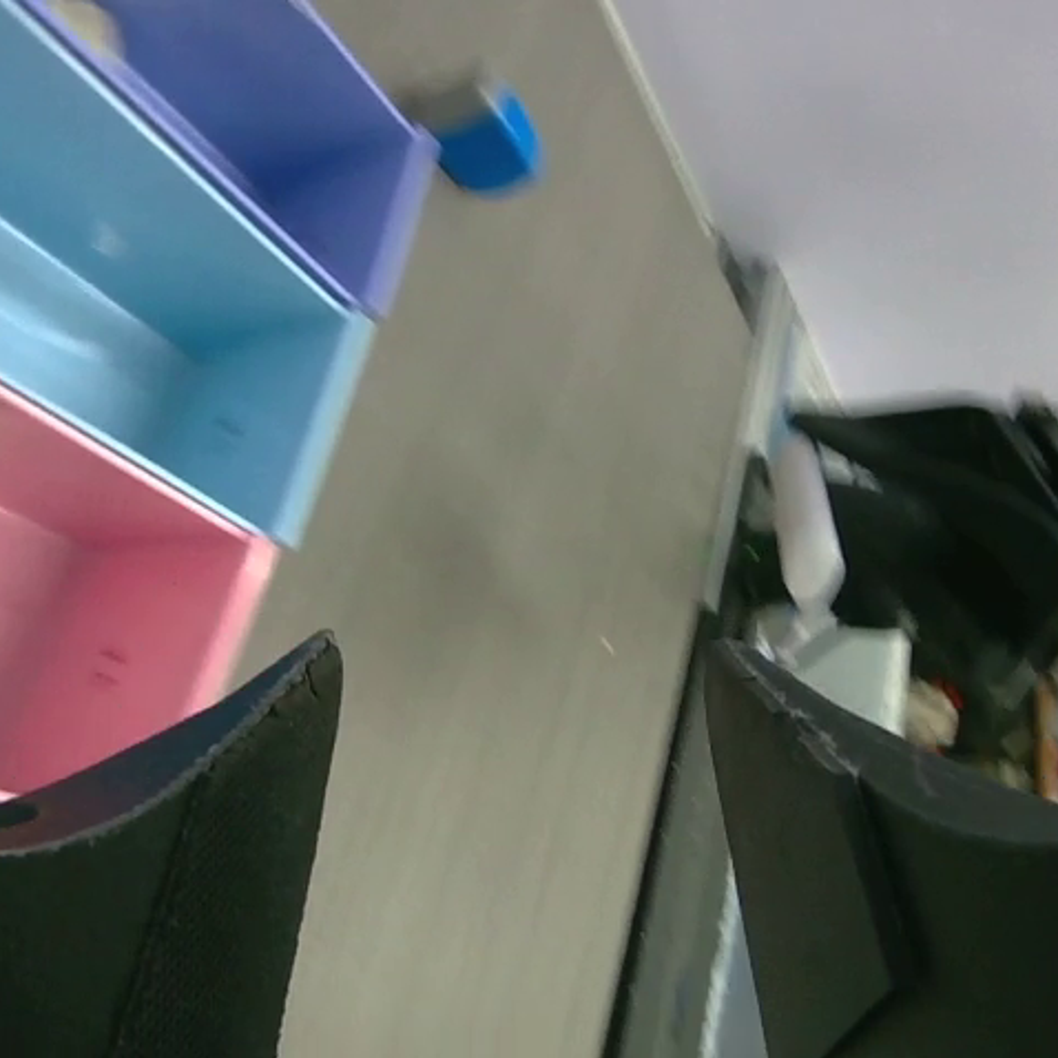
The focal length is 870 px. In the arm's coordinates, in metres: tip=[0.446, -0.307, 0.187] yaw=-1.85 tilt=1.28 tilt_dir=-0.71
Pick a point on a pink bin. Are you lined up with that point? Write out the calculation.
Pink bin: pixel (76, 609)
Spot straight below the gripper: (156, 658)
Error right in the image ≈ 0.003 m
Error up in the image ≈ 0.015 m
Image right, in the arm's axes = (cos(yaw), sin(yaw)) = (cos(-1.85), sin(-1.85)) = (-0.276, -0.961)
Image up, in the arm's axes = (-sin(yaw), cos(yaw)) = (0.961, -0.276)
Move = error right · image right + error up · image up = 0.003 · (-0.276, -0.961) + 0.015 · (0.961, -0.276) = (0.014, -0.007) m
Goal = tip + move = (0.446, -0.307) + (0.014, -0.007) = (0.460, -0.314) m
Length of the move = √(0.014² + (-0.007)²) = 0.016 m
Lined up (within 0.02 m)? 0.016 < 0.02, so yes
